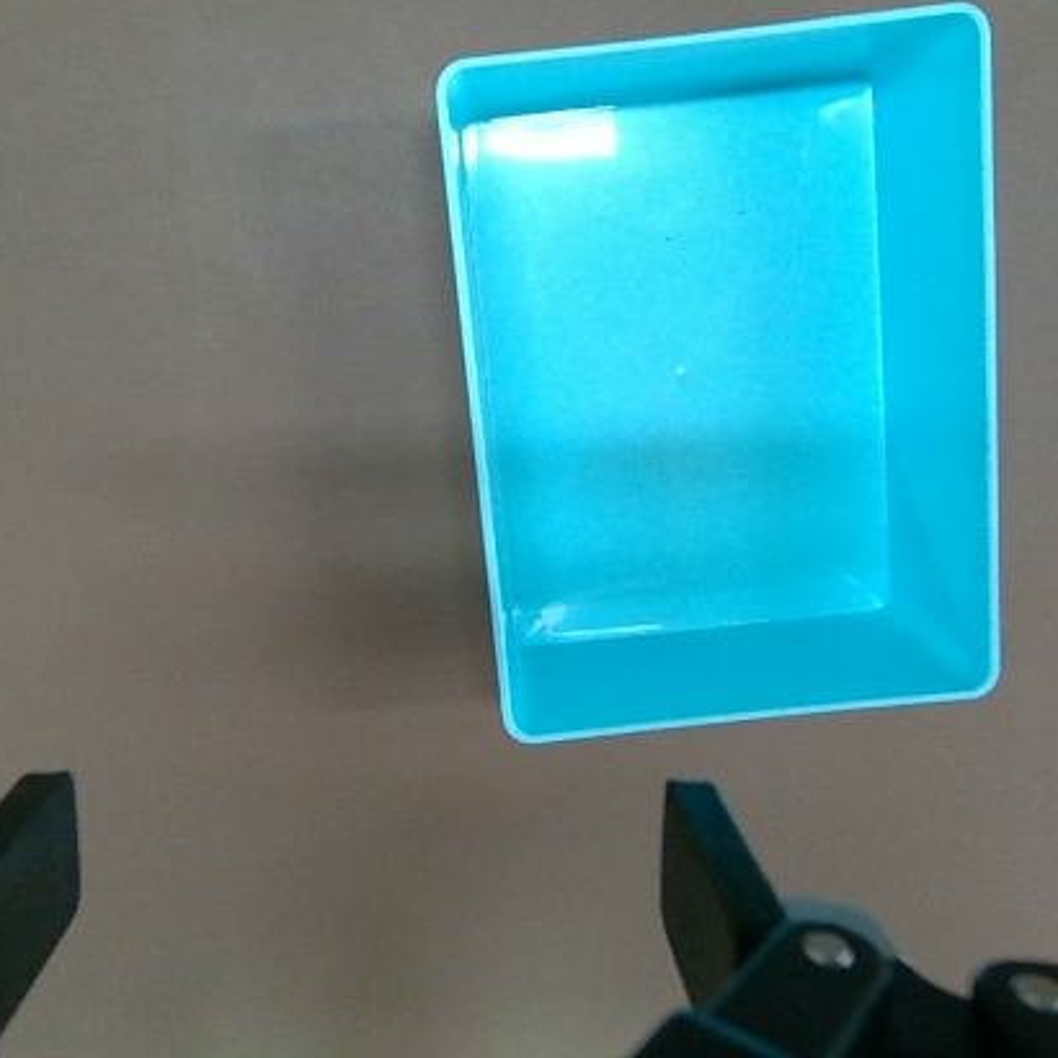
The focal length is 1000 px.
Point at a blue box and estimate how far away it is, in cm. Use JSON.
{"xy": [723, 238], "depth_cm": 54.0}
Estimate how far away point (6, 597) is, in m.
0.577
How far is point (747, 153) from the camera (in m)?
0.533
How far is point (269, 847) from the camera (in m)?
0.601
